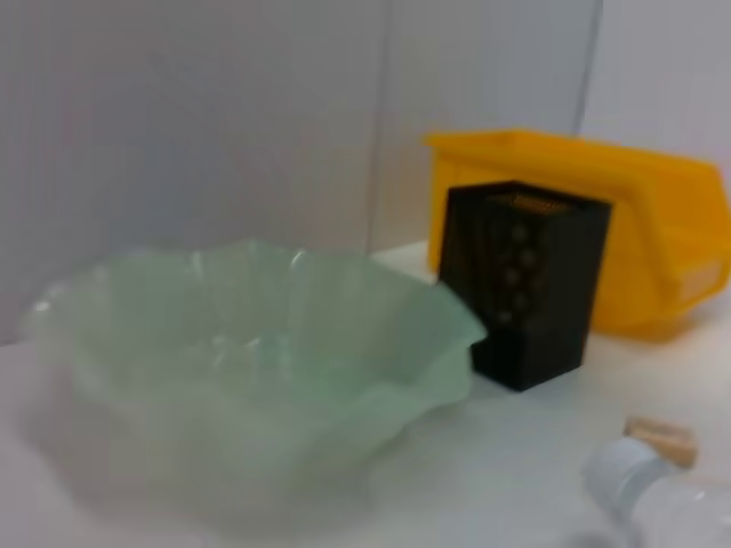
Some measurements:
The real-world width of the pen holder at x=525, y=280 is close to 10 cm.
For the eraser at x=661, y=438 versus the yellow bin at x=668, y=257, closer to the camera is the eraser.
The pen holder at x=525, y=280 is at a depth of 39 cm.
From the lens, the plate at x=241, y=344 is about 42 cm away.
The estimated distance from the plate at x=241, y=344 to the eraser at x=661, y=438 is 24 cm.
